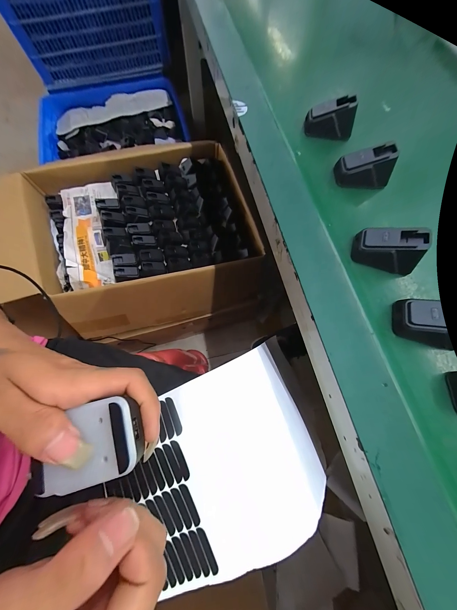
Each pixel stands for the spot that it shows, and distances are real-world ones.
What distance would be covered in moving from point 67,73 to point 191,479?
167.8 centimetres

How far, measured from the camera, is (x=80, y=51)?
38.24 inches

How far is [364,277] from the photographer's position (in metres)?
0.262

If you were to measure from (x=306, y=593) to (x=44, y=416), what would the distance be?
1.031 metres

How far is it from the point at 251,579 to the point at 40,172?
1153 mm

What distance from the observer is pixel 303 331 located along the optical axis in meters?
0.266

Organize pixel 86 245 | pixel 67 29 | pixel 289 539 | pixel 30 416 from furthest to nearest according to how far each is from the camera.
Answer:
pixel 67 29
pixel 86 245
pixel 289 539
pixel 30 416

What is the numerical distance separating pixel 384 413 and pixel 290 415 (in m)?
0.093

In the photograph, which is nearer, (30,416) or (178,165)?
(30,416)

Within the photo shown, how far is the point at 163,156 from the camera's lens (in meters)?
0.653

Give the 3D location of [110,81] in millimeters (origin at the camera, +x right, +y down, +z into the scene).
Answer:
(-568, -1078, 1055)

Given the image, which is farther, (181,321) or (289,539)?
(181,321)

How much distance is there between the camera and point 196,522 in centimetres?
20.4

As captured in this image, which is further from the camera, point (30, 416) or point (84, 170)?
point (84, 170)

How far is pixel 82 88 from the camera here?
3.380 feet

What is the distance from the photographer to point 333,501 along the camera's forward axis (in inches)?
29.98

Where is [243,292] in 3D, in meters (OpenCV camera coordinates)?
(0.051, -0.041, 0.733)

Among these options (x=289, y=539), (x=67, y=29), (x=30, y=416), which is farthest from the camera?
(x=67, y=29)

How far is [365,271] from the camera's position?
0.264 m

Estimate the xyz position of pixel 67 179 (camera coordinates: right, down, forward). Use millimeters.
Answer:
(-499, -389, 680)

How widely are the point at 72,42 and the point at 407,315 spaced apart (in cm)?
163.0

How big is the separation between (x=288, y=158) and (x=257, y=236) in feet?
1.053

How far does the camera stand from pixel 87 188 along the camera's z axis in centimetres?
66.9
